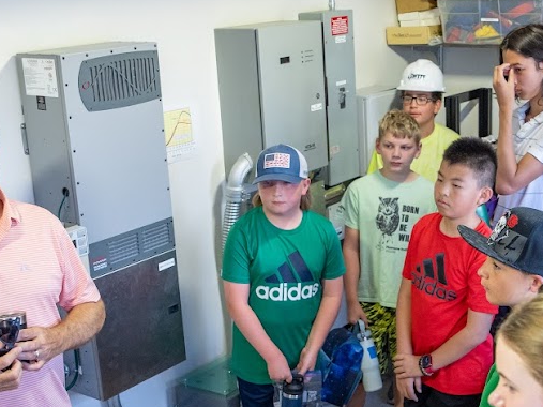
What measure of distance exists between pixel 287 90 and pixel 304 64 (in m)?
0.19

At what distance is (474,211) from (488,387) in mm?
1184

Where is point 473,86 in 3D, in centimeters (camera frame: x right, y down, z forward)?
(117, -67, 530)

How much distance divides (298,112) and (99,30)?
38.9 inches

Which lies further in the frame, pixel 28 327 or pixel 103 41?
pixel 103 41

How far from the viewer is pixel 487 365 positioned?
306 centimetres

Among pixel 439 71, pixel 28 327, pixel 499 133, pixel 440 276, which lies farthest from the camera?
pixel 439 71

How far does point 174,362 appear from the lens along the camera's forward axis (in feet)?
12.0

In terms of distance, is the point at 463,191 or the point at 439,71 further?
the point at 439,71

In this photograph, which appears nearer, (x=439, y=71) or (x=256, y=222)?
(x=256, y=222)

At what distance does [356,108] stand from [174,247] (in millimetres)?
1397

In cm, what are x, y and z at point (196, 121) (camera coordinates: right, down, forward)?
(-30, -33, 389)

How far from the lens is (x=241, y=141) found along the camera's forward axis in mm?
3973

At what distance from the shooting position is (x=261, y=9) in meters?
4.21

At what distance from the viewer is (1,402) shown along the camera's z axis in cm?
257

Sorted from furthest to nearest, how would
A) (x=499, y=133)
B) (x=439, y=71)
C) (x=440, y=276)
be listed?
(x=439, y=71)
(x=499, y=133)
(x=440, y=276)

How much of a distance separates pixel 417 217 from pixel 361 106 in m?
1.13

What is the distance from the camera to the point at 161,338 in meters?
3.59

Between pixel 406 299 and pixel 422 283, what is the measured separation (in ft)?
0.46

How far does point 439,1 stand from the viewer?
504 cm

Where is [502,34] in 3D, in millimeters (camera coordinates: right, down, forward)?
(1216, -885, 4837)

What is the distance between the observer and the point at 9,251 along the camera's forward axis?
260 cm

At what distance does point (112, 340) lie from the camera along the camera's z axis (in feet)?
11.1
